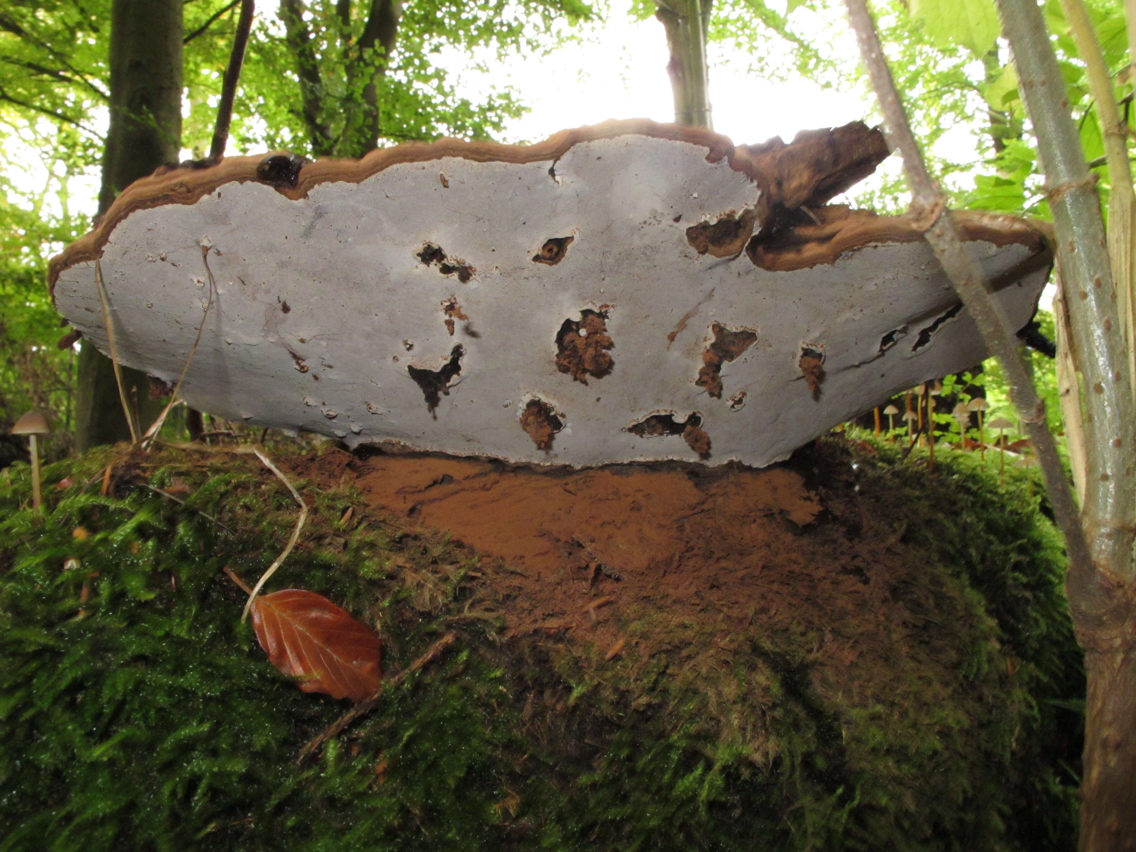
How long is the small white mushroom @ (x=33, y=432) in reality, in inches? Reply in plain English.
Around 1.7 inches, longest side.

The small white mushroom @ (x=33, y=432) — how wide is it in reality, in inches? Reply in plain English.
Approximately 0.6 inches.

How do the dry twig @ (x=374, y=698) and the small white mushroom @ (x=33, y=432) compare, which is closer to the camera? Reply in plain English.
The dry twig is in front.

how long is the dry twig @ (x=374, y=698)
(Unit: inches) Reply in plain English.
It measures roughly 2.6 inches.

